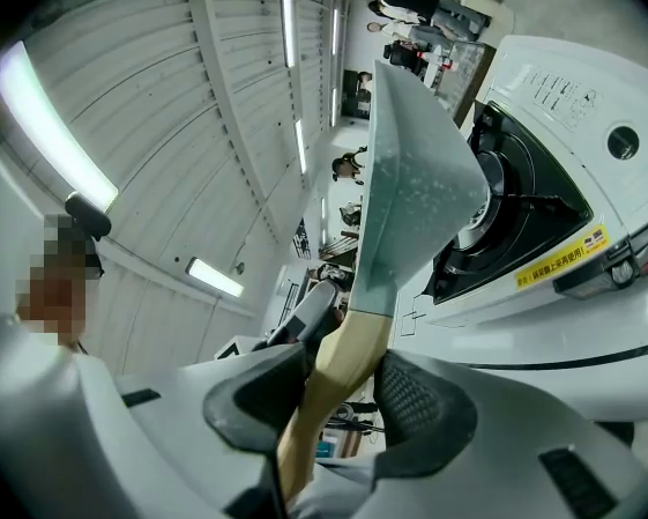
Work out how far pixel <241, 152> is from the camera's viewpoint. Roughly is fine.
About 223 centimetres

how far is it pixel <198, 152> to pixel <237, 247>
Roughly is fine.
About 170 centimetres

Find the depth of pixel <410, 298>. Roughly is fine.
About 52 centimetres

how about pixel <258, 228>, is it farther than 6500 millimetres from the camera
No

